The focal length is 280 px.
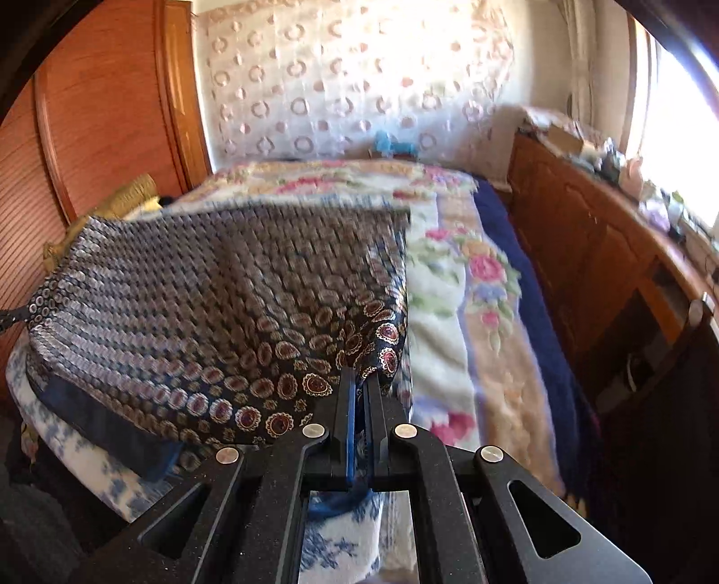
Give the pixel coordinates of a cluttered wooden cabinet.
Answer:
(598,252)

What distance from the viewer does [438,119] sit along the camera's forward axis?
5.141 ft

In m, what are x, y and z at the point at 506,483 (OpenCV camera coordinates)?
(0.036, 0.042, 0.050)

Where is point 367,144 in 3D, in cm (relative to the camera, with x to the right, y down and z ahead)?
(8.7, -120.2, 181.1)

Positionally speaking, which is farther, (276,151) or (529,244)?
(276,151)

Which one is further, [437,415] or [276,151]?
[276,151]

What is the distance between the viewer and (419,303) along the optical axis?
0.603m

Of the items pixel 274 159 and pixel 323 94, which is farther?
pixel 274 159

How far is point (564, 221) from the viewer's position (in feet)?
3.472

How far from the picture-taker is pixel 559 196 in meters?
1.082

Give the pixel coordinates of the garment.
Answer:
[216,297]

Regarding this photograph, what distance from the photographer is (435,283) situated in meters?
0.649

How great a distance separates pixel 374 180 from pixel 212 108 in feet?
5.914

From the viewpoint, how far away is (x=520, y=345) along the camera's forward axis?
20.45 inches

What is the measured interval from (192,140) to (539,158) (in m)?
2.541

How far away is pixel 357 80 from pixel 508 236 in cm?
156.0

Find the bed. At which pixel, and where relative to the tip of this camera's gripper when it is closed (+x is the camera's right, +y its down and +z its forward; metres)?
[454, 288], offset (0.235, -0.083, 0.513)

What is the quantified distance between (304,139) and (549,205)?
68.72 inches

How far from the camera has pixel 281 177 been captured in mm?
1158

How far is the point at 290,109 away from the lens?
65.47 inches
